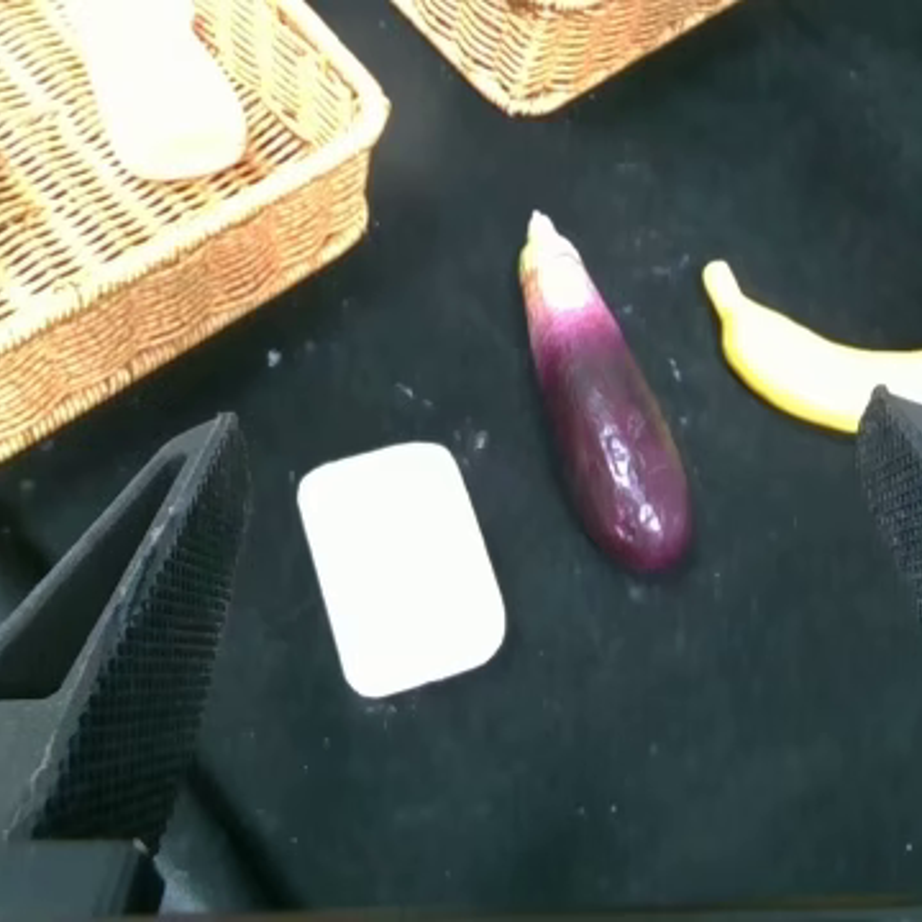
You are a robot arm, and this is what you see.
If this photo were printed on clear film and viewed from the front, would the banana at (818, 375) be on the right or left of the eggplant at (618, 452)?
Right.
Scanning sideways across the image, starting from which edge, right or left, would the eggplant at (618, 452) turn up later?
Left.
